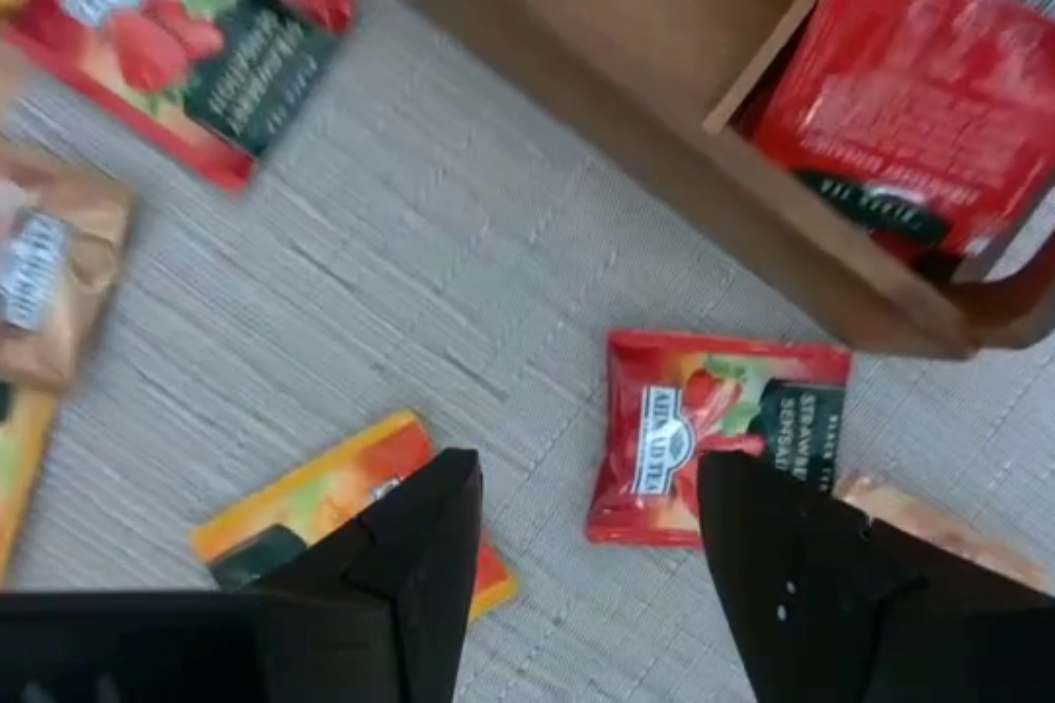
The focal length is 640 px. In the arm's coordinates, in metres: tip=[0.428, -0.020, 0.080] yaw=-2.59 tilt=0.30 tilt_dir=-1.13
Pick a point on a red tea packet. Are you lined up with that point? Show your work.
Red tea packet: at (710, 393)
Going straight down, the gripper lands at: (553, 398)
Error right in the picture ≈ 0.048 m
Error up in the picture ≈ 0.002 m
Picture right, in the arm's axes = (cos(yaw), sin(yaw)) = (cos(-2.59), sin(-2.59)) = (-0.852, -0.524)
Picture up, in the arm's axes = (-sin(yaw), cos(yaw)) = (0.524, -0.852)
Move = error right × picture right + error up × picture up = 0.048 × (-0.852, -0.524) + 0.002 × (0.524, -0.852) = (-0.040, -0.027) m
Goal = tip + move = (0.428, -0.020) + (-0.040, -0.027) = (0.388, -0.047) m
Distance to move = √((-0.040)² + (-0.027)²) = 0.048 m
Lined up (within 0.02 m)? 0.048 ≥ 0.02, so no
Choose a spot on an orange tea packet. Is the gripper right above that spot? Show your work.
Orange tea packet: at (276, 524)
Going straight down, the gripper lands at: (553, 398)
Error right in the picture ≈ -0.083 m
Error up in the picture ≈ -0.038 m
Picture right, in the arm's axes = (cos(yaw), sin(yaw)) = (cos(-2.59), sin(-2.59)) = (-0.852, -0.524)
Picture up, in the arm's axes = (-sin(yaw), cos(yaw)) = (0.524, -0.852)
Move = error right × picture right + error up × picture up = -0.083 × (-0.852, -0.524) + (-0.038) × (0.524, -0.852) = (0.051, 0.076) m
Goal = tip + move = (0.428, -0.020) + (0.051, 0.076) = (0.479, 0.056) m
Distance to move = √(0.051² + 0.076²) = 0.092 m
Lined up (within 0.02 m)? 0.092 ≥ 0.02, so no
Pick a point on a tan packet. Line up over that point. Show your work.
Tan packet: at (14, 215)
Going straight down, the gripper lands at: (553, 398)
Error right in the picture ≈ -0.154 m
Error up in the picture ≈ 0.054 m
Picture right, in the arm's axes = (cos(yaw), sin(yaw)) = (cos(-2.59), sin(-2.59)) = (-0.852, -0.524)
Picture up, in the arm's axes = (-sin(yaw), cos(yaw)) = (0.524, -0.852)
Move = error right × picture right + error up × picture up = -0.154 × (-0.852, -0.524) + 0.054 × (0.524, -0.852) = (0.160, 0.035) m
Goal = tip + move = (0.428, -0.020) + (0.160, 0.035) = (0.588, 0.015) m
Distance to move = √(0.160² + 0.035²) = 0.164 m
Already lined up (within 0.02 m)? 0.164 ≥ 0.02, so no
